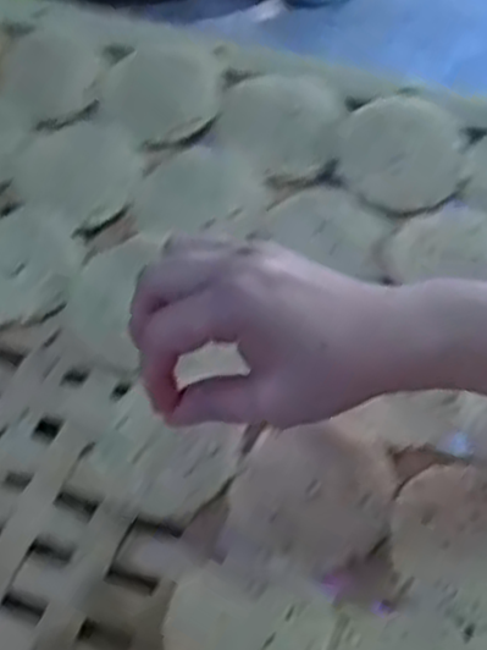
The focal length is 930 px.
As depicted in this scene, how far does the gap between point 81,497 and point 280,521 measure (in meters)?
0.10

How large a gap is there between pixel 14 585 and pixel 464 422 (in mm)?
238

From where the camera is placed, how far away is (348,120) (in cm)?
58.2

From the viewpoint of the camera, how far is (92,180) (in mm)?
573

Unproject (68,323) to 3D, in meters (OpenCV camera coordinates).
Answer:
(-0.098, 0.000, 0.527)

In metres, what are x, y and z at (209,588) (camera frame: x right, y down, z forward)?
(-0.016, 0.125, 0.433)

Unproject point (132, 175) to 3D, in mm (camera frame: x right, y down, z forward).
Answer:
(-67, -89, 574)

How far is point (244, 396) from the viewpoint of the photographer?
1.240 feet

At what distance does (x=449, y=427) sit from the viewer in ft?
1.55

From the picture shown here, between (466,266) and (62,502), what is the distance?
0.25m

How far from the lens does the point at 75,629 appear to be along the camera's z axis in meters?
0.44

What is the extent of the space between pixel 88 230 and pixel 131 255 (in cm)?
3.3

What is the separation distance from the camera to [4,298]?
1.759ft

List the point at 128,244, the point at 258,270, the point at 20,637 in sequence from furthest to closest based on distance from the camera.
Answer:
the point at 128,244 > the point at 20,637 > the point at 258,270

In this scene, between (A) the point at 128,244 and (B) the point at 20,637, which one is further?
(A) the point at 128,244

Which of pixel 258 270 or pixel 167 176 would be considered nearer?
pixel 258 270

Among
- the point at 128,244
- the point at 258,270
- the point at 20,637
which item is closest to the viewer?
the point at 258,270

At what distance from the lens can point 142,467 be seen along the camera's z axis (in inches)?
18.47

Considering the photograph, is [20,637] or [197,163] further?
[197,163]

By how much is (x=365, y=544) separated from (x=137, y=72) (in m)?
0.34

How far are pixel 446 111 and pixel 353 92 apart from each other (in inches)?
2.49

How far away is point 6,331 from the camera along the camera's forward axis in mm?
527

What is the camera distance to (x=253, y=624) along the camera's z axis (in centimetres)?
42.2
